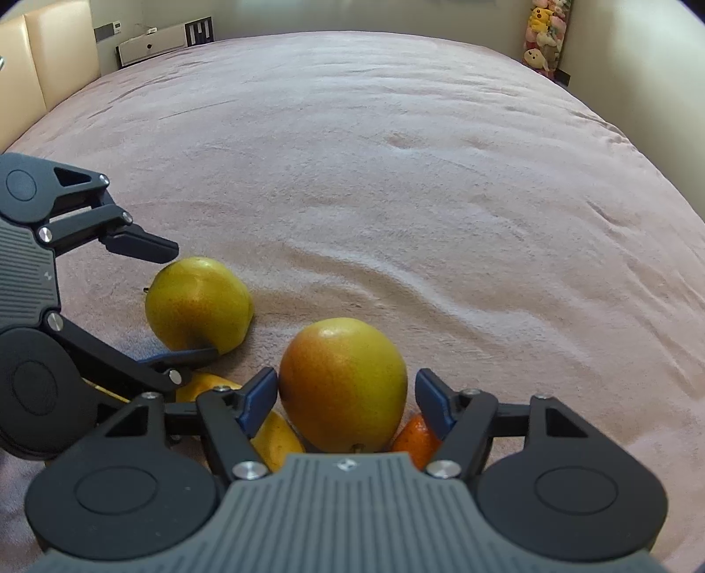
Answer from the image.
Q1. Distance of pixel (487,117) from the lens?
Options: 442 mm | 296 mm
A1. 442 mm

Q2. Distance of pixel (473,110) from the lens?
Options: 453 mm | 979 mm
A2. 453 mm

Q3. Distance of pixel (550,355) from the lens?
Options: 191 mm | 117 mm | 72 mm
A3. 191 mm

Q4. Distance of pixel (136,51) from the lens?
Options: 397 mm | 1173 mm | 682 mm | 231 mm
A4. 1173 mm

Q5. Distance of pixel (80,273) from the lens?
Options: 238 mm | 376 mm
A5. 238 mm

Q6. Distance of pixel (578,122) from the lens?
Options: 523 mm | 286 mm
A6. 523 mm

